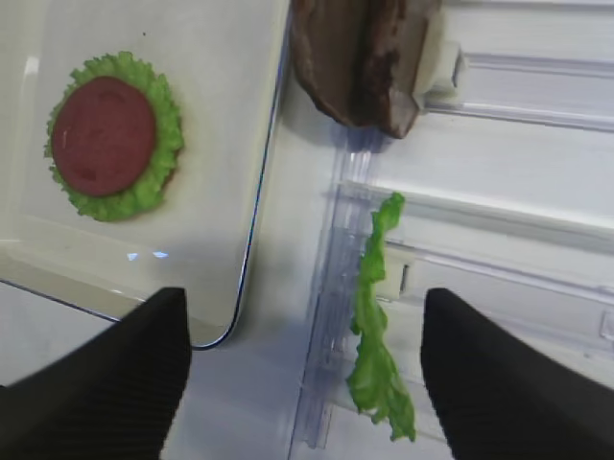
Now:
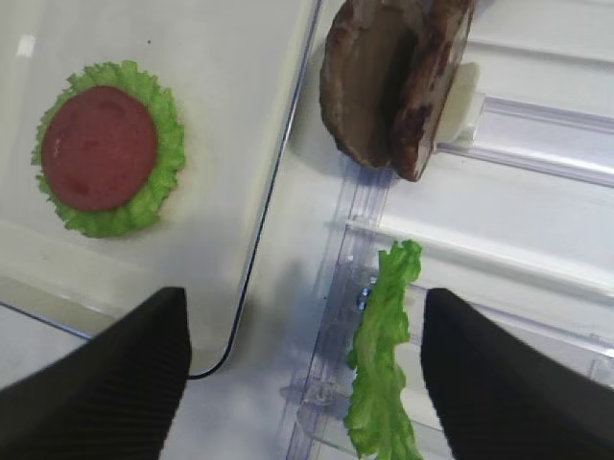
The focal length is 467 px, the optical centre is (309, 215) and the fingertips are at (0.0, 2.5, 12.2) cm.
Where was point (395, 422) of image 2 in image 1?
[391, 379]
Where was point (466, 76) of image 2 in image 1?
[436, 25]
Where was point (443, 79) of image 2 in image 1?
[407, 23]
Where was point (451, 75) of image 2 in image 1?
[422, 25]
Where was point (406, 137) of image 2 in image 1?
[375, 85]
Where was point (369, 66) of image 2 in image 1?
[338, 22]
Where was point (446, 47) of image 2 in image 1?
out of view
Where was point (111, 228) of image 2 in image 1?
[120, 211]
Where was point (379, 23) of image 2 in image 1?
out of view
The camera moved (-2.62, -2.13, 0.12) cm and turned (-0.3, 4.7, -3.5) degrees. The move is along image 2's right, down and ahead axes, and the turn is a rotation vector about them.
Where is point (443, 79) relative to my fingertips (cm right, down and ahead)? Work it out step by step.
In image 1: (407, 23)
Lens distortion: small
Without the rotation = (407, 23) rotated by (0.3, -4.7, 3.5) degrees = (379, 28)
Disparity in x = 379 - 443 = -64 px
Pixels from centre = 379 - 309 = 70 px
Depth = (focal length * move right - pixels from centre * move ahead) / disparity = (467 * (-2.62) - 70 * 0.12) / (-64) = (-1223.54 - 8.4) / (-64) = -1231.94 / (-64) = 19.2 cm
Right of the camera = (x - centre x) * depth / focal length = (443 - 309) * 19.2 / 467 = 5.5 cm
Down from the camera = (y - centre y) * depth / focal length = (79 - 215) * 19.2 / 467 = -5.6 cm
From the fingertips = (right, down, depth) - fingertips = (5.5, -5.6, 19.2) - (0.0, 2.5, 12.2) = (5.5, -8.1, 7.0) cm
Between the fingers? no
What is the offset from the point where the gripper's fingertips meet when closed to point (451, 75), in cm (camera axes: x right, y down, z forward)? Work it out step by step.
In image 1: (422, 25)
Lens distortion: small
Without the rotation = (422, 25) rotated by (0.3, -4.7, 3.5) degrees = (394, 31)
Disparity in x = 394 - 451 = -57 px
Pixels from centre = 394 - 309 = 85 px
Depth = (focal length * move right - pixels from centre * move ahead) / disparity = (467 * (-2.62) - 85 * 0.12) / (-57) = (-1223.54 - 10.2) / (-57) = -1233.74 / (-57) = 21.6 cm
Right of the camera = (x - centre x) * depth / focal length = (451 - 309) * 21.6 / 467 = 6.6 cm
Down from the camera = (y - centre y) * depth / focal length = (75 - 215) * 21.6 / 467 = -6.5 cm
From the fingertips = (right, down, depth) - fingertips = (6.6, -6.5, 21.6) - (0.0, 2.5, 12.2) = (6.6, -9.0, 9.4) cm
Between the fingers? no
